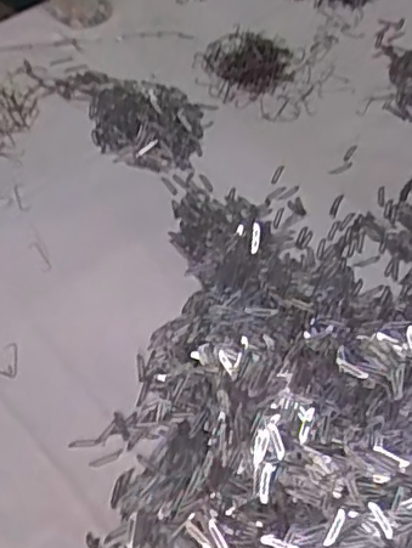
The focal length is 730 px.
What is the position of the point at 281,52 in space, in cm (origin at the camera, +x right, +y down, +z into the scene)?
(10.0, -29.2, 100.8)

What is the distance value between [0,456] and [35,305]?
0.561ft

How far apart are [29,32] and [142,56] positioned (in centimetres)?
18.6

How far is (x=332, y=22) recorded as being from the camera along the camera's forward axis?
105.6 cm

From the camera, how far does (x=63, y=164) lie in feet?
2.962

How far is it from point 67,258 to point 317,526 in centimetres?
39.1

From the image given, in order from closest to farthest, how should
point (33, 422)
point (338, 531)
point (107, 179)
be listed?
point (338, 531), point (33, 422), point (107, 179)

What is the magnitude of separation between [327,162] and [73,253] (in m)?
0.325

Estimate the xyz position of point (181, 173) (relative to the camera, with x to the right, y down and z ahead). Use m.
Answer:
(-0.029, -0.119, 0.889)

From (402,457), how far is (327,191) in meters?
0.348

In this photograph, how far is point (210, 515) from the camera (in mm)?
613

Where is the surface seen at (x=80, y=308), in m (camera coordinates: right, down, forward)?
(-0.132, 0.036, 0.768)

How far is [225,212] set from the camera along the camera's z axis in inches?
33.50

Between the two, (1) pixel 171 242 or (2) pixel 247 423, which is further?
(1) pixel 171 242

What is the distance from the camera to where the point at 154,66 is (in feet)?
3.249

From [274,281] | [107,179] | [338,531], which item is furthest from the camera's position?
[107,179]

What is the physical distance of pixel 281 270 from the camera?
0.790m

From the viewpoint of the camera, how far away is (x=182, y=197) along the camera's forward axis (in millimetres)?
861

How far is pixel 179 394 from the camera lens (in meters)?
0.690

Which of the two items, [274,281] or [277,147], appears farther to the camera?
[277,147]

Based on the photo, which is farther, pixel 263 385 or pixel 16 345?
pixel 16 345

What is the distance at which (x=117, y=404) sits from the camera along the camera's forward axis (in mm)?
704

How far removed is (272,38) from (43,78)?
0.317 metres
